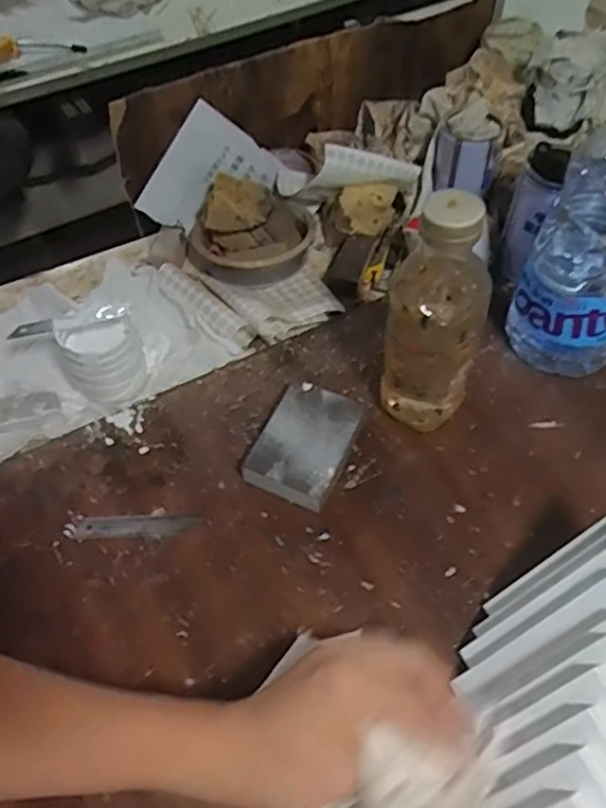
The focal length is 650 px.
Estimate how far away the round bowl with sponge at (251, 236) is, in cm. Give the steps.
Edges: (198, 213), (305, 258)
Actual size ≈ 12.2 cm
Size in pixels = √((305 − 198)² + (258 − 213)²) = 116 px
Depth = focal length × actual size / size in pixels = 650 × 12.2 / 116 = 68.4 cm
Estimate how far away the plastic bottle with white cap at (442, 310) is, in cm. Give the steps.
Edges: (459, 190), (413, 429)
Actual size ≈ 18.1 cm
Size in pixels = √((459 − 413)² + (429 − 190)²) = 243 px
Depth = focal length × actual size / size in pixels = 650 × 18.1 / 243 = 48.4 cm
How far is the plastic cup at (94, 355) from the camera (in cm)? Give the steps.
Edges: (100, 307), (100, 404)
Actual size ≈ 8.6 cm
Size in pixels = 404 − 307 = 97 px
Depth = focal length × actual size / size in pixels = 650 × 8.6 / 97 = 57.6 cm
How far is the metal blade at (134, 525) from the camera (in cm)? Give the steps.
Edges: (69, 528), (193, 525)
Actual size ≈ 9.7 cm
Size in pixels = √((193 − 69)² + (528 − 525)²) = 124 px
Depth = focal length × actual size / size in pixels = 650 × 9.7 / 124 = 50.8 cm
